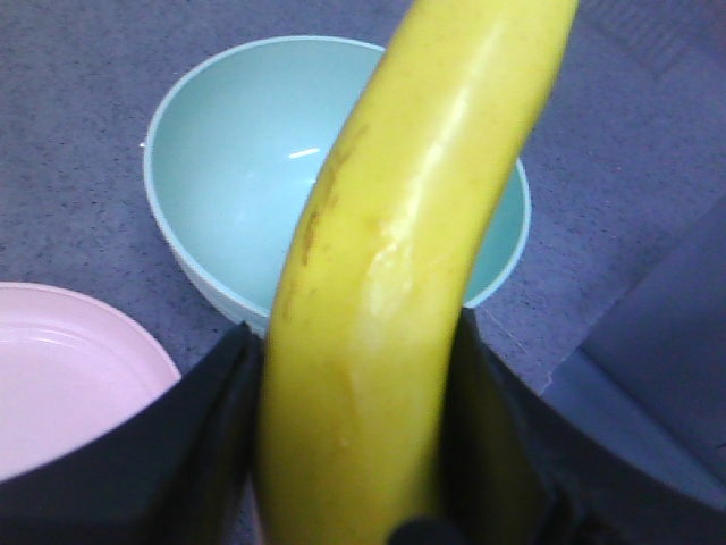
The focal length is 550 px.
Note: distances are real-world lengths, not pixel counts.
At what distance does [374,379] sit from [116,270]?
0.27m

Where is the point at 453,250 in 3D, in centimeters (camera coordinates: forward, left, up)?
(10.9, -1.8, -0.1)

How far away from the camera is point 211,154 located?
32.8cm

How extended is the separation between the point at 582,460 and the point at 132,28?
0.47m

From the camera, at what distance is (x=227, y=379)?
0.10 m

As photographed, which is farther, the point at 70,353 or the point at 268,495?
the point at 70,353

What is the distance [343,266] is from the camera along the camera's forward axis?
4.10 inches

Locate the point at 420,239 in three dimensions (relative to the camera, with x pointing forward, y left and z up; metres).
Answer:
(0.106, -0.011, 0.002)

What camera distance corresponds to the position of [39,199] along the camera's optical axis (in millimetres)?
342

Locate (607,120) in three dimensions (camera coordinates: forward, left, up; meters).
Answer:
(0.515, -0.224, 0.116)

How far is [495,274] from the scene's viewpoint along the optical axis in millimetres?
269

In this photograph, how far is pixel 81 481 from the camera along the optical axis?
0.221 ft

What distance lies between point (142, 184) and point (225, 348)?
28.7 centimetres

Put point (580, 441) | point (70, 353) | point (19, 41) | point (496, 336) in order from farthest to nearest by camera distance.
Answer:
1. point (19, 41)
2. point (496, 336)
3. point (70, 353)
4. point (580, 441)

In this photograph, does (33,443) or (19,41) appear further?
(19,41)

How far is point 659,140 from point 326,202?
501 millimetres

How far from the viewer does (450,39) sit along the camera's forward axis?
0.11 metres

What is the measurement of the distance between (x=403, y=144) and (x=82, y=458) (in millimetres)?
74

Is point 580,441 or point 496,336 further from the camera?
point 496,336

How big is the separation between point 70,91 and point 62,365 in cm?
21.0

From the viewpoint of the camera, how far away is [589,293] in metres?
0.40

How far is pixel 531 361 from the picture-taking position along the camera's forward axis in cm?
35.4

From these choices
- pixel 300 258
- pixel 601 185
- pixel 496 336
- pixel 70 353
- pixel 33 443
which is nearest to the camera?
pixel 300 258
